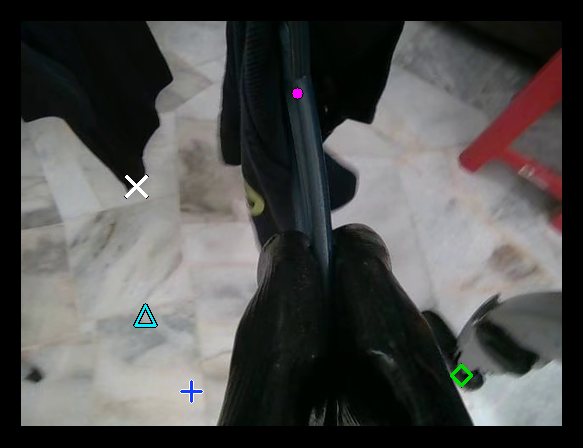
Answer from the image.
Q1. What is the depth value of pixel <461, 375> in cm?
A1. 70.1 centimeters

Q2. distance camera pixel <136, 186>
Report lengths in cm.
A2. 97.3 centimeters

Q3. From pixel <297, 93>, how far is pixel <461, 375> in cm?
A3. 77.7 centimeters

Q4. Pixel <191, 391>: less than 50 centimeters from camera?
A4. No

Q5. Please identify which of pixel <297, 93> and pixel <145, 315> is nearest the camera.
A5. Pixel <297, 93>

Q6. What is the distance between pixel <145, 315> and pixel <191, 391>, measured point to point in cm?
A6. 21.9 centimeters

